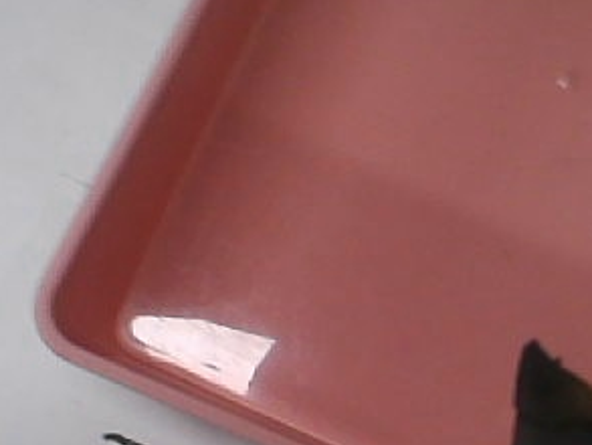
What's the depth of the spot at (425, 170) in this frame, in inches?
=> ~13.7 inches
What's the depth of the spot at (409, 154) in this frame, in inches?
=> ~13.7 inches
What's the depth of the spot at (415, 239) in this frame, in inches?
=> ~13.5 inches
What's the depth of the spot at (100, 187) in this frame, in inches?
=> ~9.1 inches
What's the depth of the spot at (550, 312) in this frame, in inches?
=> ~13.5 inches
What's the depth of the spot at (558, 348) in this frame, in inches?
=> ~13.4 inches
